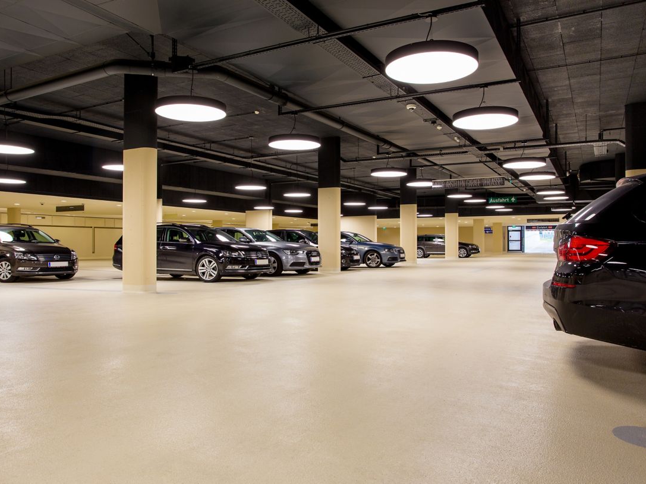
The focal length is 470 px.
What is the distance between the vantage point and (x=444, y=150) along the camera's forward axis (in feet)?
56.4

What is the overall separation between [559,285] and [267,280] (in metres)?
9.02

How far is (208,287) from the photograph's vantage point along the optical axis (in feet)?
32.3

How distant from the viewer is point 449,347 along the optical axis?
430 centimetres

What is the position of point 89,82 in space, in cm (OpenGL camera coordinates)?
(-518, 354, -1029)

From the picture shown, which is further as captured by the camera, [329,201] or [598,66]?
[329,201]

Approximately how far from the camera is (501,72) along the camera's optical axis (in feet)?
29.9

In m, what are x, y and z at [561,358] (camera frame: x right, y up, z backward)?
(1.92, -0.94, -3.93)

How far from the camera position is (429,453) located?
6.94 ft

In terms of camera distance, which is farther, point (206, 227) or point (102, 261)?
point (102, 261)

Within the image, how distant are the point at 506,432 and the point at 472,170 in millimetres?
21649

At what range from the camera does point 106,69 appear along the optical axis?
8.16m

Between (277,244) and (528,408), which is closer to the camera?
(528,408)

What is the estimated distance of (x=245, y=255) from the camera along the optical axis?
11.2m

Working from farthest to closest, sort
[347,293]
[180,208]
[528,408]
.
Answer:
1. [180,208]
2. [347,293]
3. [528,408]

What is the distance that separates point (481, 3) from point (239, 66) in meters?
4.66

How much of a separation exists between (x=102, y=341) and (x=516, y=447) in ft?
12.0

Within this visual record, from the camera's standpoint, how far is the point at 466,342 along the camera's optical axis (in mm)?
4518

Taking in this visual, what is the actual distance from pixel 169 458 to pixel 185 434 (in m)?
0.26

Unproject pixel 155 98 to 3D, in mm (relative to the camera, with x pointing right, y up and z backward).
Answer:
(-3297, 2827, -9189)

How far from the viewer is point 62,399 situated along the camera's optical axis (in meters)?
2.74

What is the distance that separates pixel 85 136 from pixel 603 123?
1631cm

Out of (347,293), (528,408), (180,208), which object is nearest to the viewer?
(528,408)
